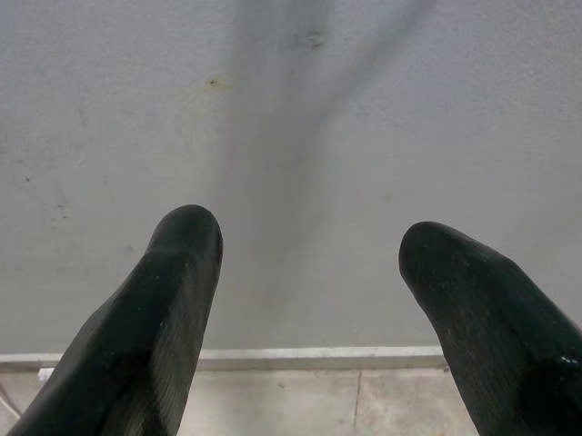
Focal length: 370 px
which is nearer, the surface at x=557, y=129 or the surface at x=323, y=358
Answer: Going with the surface at x=557, y=129.
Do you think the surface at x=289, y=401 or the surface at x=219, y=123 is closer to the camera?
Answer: I'd say the surface at x=219, y=123.
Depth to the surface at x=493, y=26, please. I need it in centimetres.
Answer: Looks like 24.2 cm.
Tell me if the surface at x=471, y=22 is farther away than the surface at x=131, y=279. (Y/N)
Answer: Y
